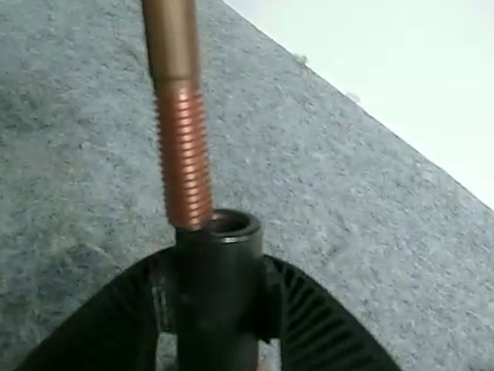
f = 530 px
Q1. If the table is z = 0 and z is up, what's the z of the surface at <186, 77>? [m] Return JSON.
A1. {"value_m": 0.147}

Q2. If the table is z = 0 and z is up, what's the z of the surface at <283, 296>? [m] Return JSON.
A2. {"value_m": 0.126}

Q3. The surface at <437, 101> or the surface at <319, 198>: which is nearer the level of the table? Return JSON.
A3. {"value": "surface at <319, 198>"}

